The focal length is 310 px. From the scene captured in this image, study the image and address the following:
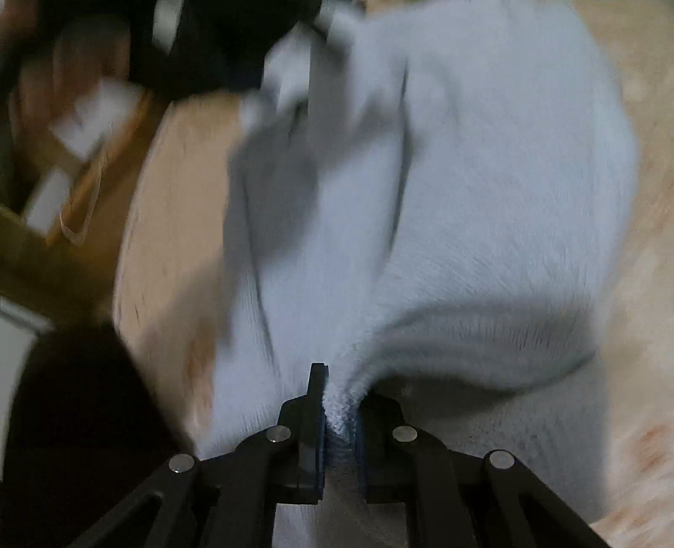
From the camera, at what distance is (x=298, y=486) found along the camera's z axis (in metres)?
0.06

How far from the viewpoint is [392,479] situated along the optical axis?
0.06m

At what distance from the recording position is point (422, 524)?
0.04 metres

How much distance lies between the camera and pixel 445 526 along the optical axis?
0.126 feet

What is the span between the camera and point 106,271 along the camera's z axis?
854 millimetres
